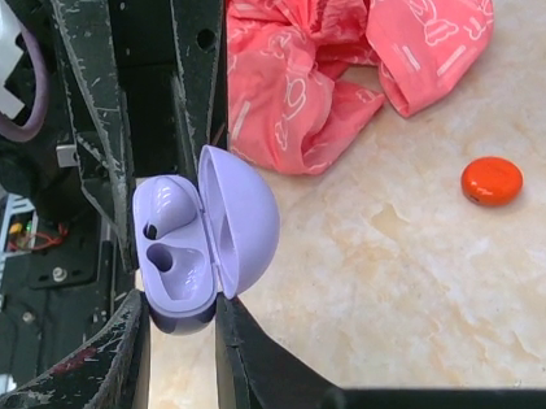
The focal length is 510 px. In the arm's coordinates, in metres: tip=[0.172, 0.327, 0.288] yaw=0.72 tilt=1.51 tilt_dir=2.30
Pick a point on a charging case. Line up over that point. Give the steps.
Charging case: at (223, 251)
Spot straight below the gripper: (189, 301)
Gap right in the image ≈ 0.012 m
Gap up in the image ≈ 0.006 m
Image right, in the arm's axes = (cos(yaw), sin(yaw)) = (cos(0.72), sin(0.72)) = (0.752, 0.659)
Image up, in the arm's axes = (-sin(yaw), cos(yaw)) = (-0.659, 0.752)
Move = gap right × image right + gap up × image up = 0.012 × (0.752, 0.659) + 0.006 × (-0.659, 0.752) = (0.005, 0.012) m
Goal = tip + move = (0.172, 0.327) + (0.005, 0.012) = (0.177, 0.339) m
Length of the move = √(0.005² + 0.012²) = 0.013 m
Already lined up (within 0.02 m)? 0.013 < 0.02, so yes
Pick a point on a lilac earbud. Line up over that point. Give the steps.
Lilac earbud: at (174, 209)
Spot straight below the gripper: (189, 301)
Gap right in the image ≈ -0.001 m
Gap up in the image ≈ 0.019 m
Image right, in the arm's axes = (cos(yaw), sin(yaw)) = (cos(0.72), sin(0.72)) = (0.752, 0.659)
Image up, in the arm's axes = (-sin(yaw), cos(yaw)) = (-0.659, 0.752)
Move = gap right × image right + gap up × image up = -0.001 × (0.752, 0.659) + 0.019 × (-0.659, 0.752) = (-0.013, 0.014) m
Goal = tip + move = (0.172, 0.327) + (-0.013, 0.014) = (0.159, 0.341) m
Length of the move = √((-0.013)² + 0.014²) = 0.019 m
Already lined up (within 0.02 m)? 0.019 < 0.02, so yes
